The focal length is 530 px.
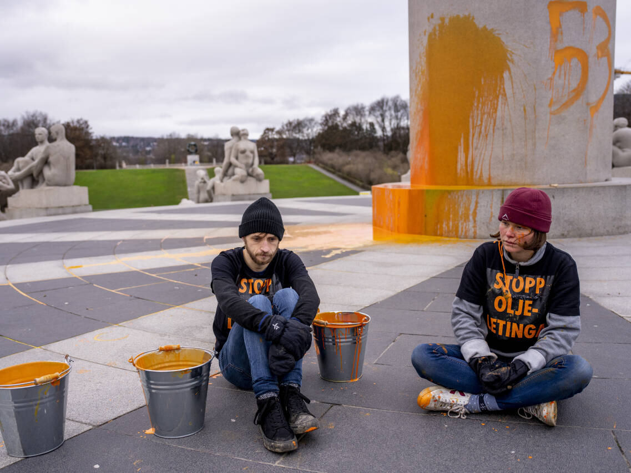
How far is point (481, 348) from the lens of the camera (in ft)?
9.58

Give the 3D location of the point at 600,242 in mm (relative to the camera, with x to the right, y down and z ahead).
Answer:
(4494, 88, 8455)

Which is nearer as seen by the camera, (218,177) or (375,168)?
(218,177)

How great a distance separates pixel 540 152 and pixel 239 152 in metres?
15.3

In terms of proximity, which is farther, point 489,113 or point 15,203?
point 15,203

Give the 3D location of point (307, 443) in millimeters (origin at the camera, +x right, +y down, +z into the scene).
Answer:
(-40, 1055, 2701)

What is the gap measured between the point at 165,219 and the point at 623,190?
1075 centimetres

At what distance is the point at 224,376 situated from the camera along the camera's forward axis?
3.37 m

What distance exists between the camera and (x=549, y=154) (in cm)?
908

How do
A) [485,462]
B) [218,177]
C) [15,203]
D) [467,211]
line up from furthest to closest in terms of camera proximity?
[218,177] → [15,203] → [467,211] → [485,462]

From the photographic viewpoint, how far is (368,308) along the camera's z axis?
517 cm

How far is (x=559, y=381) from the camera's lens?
2.75 meters

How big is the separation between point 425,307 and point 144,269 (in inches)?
164

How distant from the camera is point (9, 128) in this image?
6547cm

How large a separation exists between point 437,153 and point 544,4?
2.90 metres

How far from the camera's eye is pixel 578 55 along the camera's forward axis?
8.91 metres

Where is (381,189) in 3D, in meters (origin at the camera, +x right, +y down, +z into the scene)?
(1.32, -0.95, 10.69)

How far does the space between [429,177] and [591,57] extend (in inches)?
129

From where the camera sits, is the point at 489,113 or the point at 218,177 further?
the point at 218,177

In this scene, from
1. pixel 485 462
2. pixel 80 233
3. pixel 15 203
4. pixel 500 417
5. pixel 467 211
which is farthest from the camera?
pixel 15 203

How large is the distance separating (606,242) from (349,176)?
143 ft

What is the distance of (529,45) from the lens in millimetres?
8742

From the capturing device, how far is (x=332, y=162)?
57.6 metres
